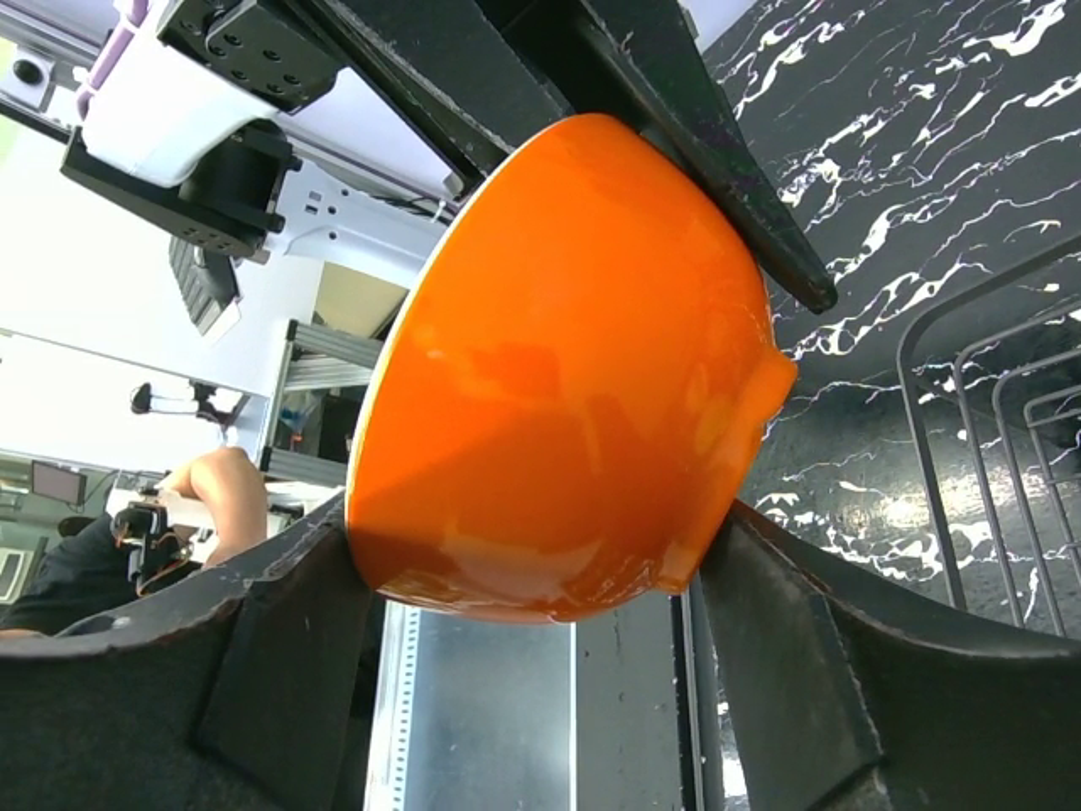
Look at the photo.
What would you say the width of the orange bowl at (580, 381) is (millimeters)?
64

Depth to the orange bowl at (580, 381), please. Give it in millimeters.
103

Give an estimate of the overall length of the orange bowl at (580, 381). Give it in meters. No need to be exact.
0.09

